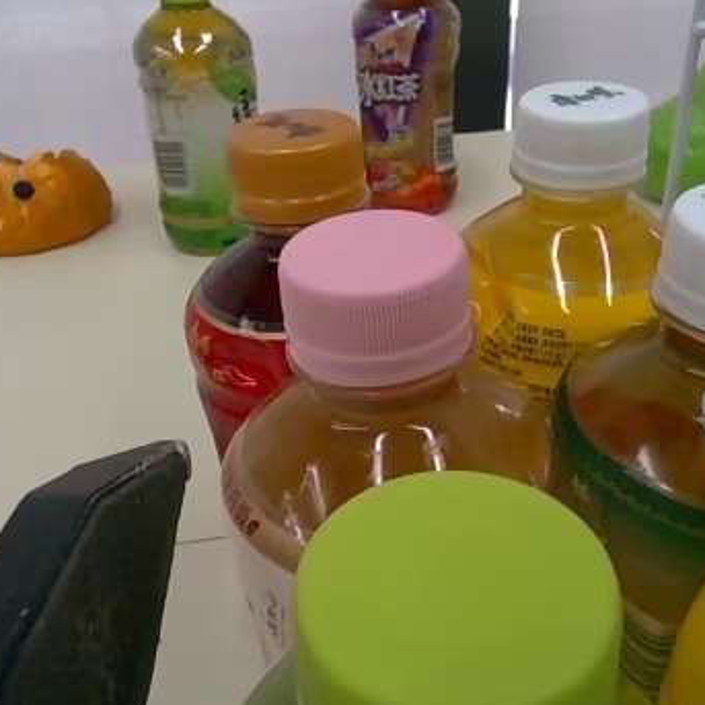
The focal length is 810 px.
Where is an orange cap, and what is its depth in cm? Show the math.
Position in the image: (294, 161)
Opposite edges: (231, 174), (362, 160)
Size in the image = sqrt((362 - 231)^2 + (174 - 160)^2) = 132 px
Physical size ≈ 2.8 cm
Distance = focal length * physical size / size in the image = 810 * 2.8 / 132 = 17.2 cm
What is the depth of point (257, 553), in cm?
14.5
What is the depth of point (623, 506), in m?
0.15
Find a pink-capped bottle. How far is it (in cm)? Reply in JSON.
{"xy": [389, 397], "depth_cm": 13.2}
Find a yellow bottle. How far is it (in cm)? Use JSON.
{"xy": [564, 255], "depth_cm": 18.7}
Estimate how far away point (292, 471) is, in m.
0.14
